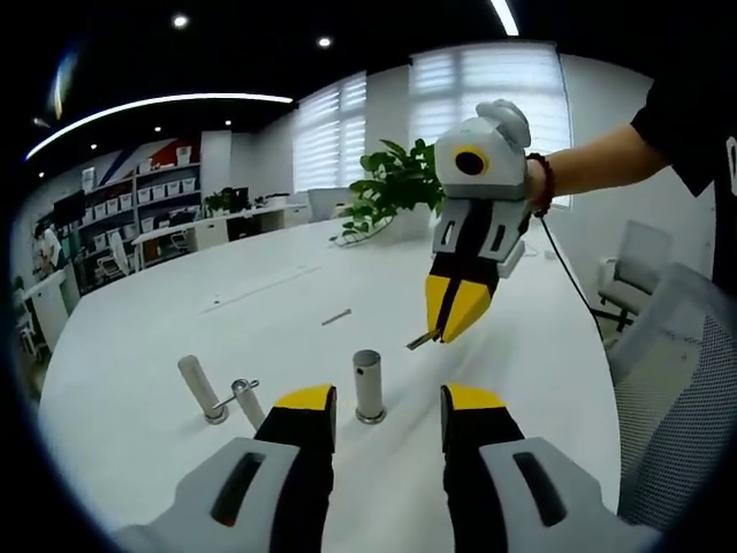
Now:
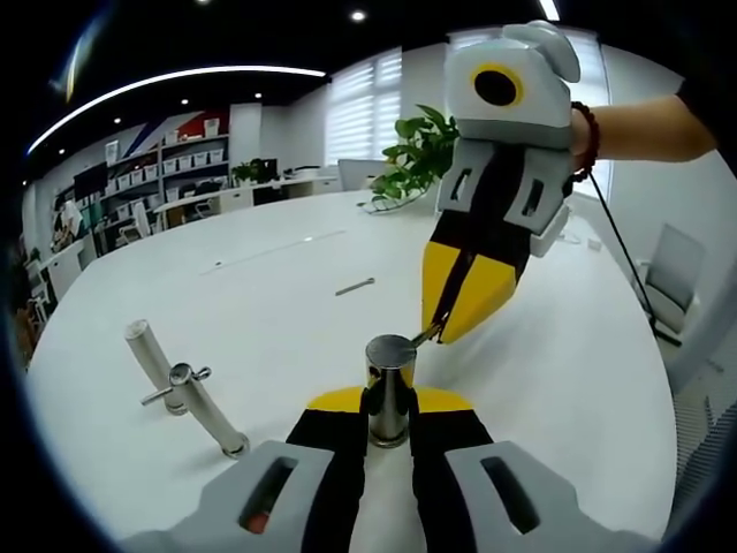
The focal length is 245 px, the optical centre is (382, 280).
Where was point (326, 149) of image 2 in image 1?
[294, 175]
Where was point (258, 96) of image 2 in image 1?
[228, 123]
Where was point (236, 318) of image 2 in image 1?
[246, 348]
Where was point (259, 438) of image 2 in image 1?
hidden
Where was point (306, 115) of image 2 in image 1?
[275, 142]
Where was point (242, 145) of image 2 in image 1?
[213, 173]
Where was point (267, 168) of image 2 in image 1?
[239, 197]
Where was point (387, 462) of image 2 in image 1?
[374, 434]
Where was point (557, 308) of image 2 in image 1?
[504, 319]
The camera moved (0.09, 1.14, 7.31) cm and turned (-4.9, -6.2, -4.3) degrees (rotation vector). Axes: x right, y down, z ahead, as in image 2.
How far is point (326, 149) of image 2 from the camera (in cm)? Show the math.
In image 1: (294, 175)
Lens distortion: too large to triangulate
Estimated depth ≈ 400.7 cm
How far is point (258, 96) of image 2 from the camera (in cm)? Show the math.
In image 1: (228, 123)
Lens distortion: too large to triangulate
Estimated depth ≈ 371.2 cm
